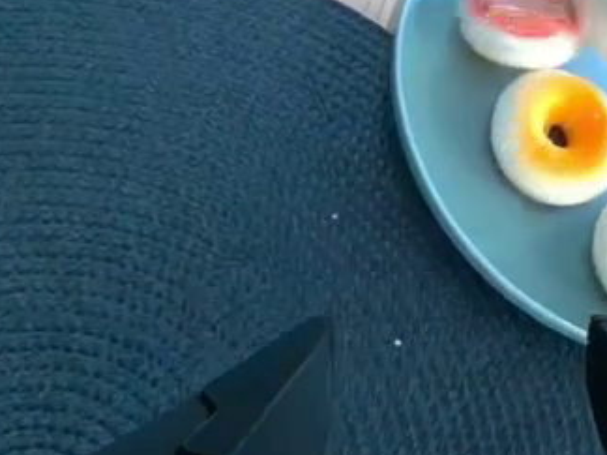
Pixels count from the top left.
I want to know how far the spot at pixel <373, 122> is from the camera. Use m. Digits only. 0.207
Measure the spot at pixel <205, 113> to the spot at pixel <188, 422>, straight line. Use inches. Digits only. 5.6
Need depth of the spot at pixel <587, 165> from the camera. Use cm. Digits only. 19.2
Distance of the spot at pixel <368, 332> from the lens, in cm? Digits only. 18.2
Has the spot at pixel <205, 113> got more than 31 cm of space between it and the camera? no
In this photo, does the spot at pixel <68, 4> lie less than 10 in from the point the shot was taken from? yes
